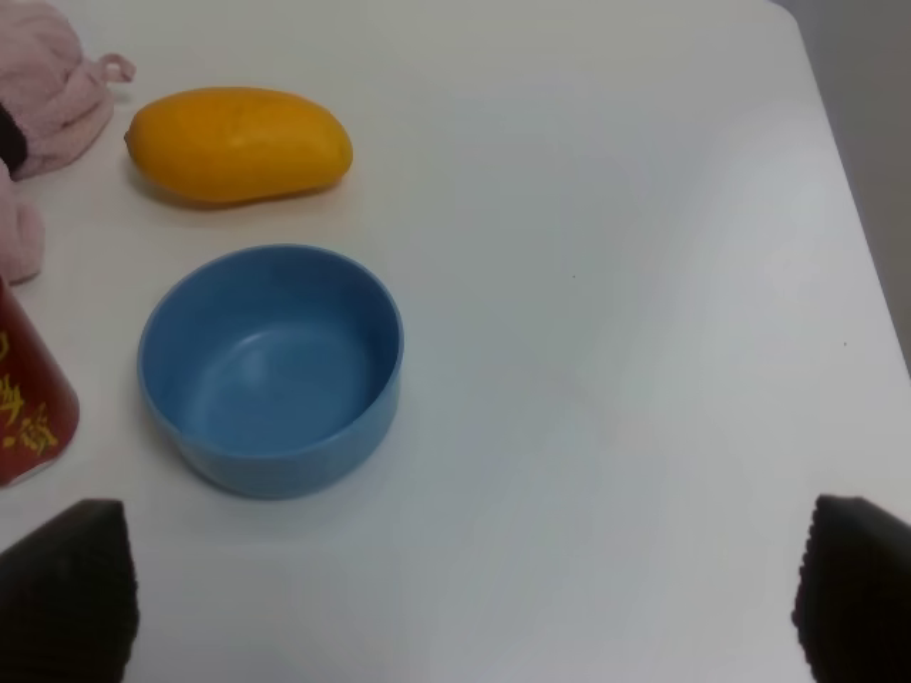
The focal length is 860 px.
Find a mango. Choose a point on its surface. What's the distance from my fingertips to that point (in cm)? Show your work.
Where the fingertips would meet: at (476, 558), depth ~ 12.0 cm
Mango: at (217, 145), depth ~ 46.3 cm
Ahead = object depth - fingertip depth = 46.3 - 12.0 = 34.3 cm
Right of the fingertips ~ -13.1 cm
Down from the fingertips ~ -13.4 cm
Total distance = sqrt(ahead**2 + right**2 + down**2) = sqrt(34.3**2 + (-13.1)**2 + (-13.4)**2) = 39.1 cm
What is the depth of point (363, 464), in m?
0.403
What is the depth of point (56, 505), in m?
0.384
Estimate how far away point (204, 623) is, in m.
0.354
